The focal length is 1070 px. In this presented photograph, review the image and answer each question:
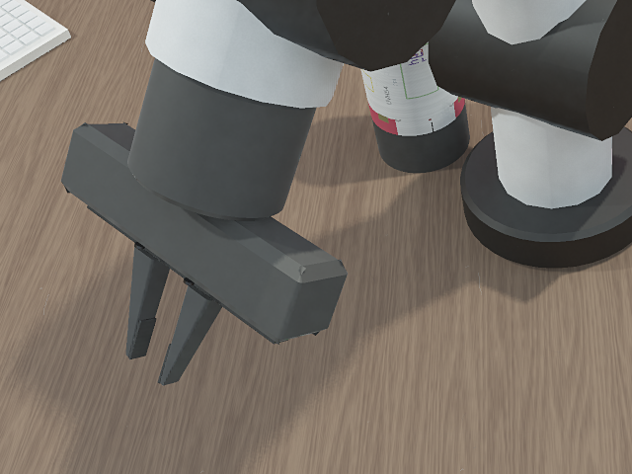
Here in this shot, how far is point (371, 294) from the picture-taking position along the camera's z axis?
2.565ft

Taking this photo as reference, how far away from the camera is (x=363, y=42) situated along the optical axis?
398mm

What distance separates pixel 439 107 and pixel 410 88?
0.033 metres

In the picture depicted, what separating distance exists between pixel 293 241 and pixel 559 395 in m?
0.312

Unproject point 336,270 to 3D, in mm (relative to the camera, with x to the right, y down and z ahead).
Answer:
(8, 14, 438)

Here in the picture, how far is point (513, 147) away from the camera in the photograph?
0.734 metres

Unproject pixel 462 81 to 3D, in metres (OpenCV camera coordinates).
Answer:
(0.096, -0.102, 0.703)

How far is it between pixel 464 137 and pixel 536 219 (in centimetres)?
13.3

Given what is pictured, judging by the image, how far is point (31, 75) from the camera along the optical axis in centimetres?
108.2

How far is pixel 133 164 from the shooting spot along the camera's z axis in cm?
44.8

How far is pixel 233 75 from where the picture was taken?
410mm

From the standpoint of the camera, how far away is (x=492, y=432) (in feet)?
2.231

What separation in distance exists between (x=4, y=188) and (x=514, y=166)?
472mm

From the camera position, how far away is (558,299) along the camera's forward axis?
74.3 cm

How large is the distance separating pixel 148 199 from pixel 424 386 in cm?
30.9

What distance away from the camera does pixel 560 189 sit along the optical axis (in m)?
0.743

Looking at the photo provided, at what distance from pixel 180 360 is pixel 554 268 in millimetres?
359

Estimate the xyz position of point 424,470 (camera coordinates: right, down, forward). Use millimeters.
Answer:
(68, 146, 671)
